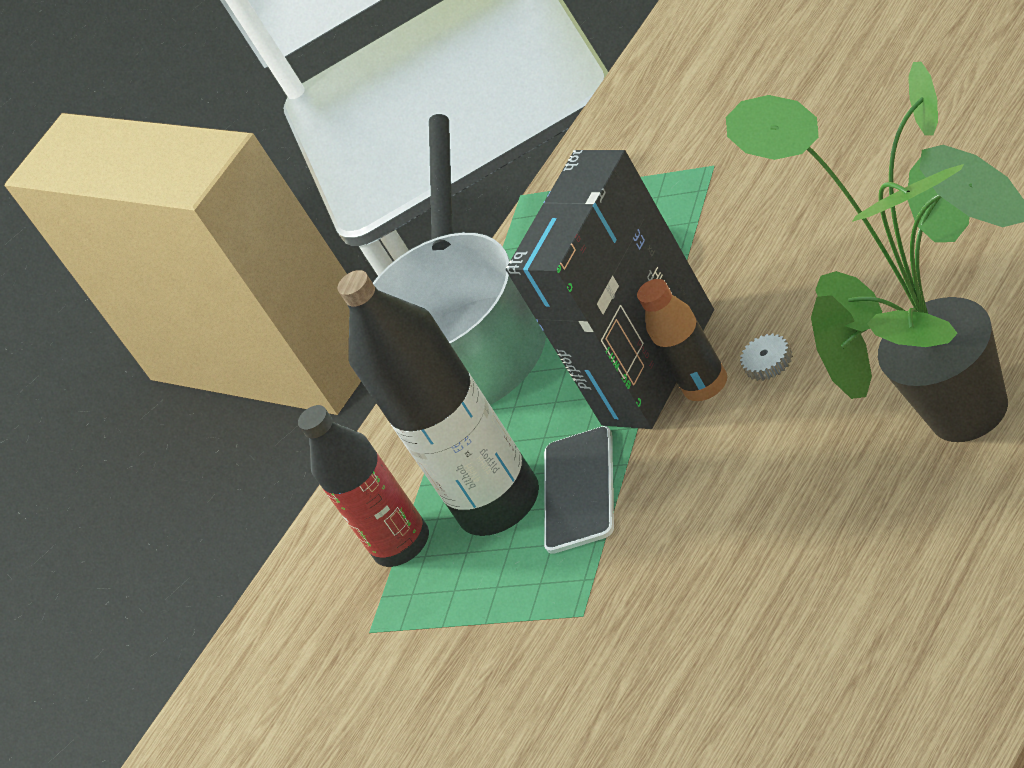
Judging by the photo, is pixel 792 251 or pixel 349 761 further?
pixel 792 251

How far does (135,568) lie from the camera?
15.088 feet

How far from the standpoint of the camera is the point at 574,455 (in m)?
2.87

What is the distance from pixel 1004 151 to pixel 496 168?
1331mm

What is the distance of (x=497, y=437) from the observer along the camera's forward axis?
9.197 feet

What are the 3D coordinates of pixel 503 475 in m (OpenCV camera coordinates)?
(-0.008, 0.087, 2.816)

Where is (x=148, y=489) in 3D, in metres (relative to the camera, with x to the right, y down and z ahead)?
(-0.577, 0.167, 4.719)

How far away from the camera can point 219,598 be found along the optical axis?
446.4 cm

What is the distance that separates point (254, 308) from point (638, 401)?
68.64 inches

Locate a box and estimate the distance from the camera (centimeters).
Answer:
[601,282], 277.3 centimeters

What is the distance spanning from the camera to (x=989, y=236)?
111.63 inches

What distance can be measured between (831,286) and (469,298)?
1.889 feet

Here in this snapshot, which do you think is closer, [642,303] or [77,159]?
[642,303]

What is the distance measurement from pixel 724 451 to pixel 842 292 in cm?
24.5

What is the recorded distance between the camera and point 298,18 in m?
4.38

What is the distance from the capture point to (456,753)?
267.6cm

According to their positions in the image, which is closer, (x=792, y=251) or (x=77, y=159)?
(x=792, y=251)

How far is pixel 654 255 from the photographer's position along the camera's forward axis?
2.84 metres
